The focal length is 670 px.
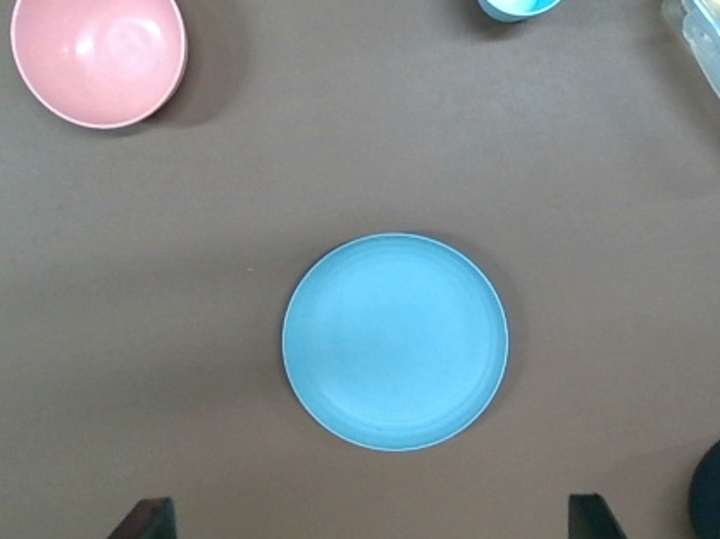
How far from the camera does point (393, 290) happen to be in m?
0.605

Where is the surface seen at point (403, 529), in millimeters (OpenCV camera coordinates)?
(43, 253, 647)

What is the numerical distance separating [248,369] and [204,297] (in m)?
0.079

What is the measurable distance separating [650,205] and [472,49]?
0.688 ft

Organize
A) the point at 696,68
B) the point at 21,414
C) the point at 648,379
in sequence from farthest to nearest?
the point at 21,414, the point at 648,379, the point at 696,68

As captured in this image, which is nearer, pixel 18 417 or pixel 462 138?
pixel 462 138

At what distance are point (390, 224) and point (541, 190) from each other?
0.138 m

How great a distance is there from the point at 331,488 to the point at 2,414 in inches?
12.62

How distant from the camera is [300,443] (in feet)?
2.105

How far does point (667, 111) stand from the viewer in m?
0.559

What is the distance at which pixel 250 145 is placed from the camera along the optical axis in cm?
59.7

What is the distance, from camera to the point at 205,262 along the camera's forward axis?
619mm

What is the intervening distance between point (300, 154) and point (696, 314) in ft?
1.273

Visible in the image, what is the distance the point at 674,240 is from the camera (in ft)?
1.893

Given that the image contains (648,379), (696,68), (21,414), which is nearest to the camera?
(696,68)

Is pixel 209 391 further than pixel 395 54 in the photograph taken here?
Yes

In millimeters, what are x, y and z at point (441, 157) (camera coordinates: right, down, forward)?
(73, -99, 584)

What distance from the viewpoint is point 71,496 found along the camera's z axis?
0.672 m

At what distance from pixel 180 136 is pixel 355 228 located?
17.4 centimetres

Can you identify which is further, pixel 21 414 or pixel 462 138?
pixel 21 414

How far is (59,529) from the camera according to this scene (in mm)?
679

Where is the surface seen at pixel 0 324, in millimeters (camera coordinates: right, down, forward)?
(-332, 51, 647)

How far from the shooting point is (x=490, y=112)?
57.3 cm
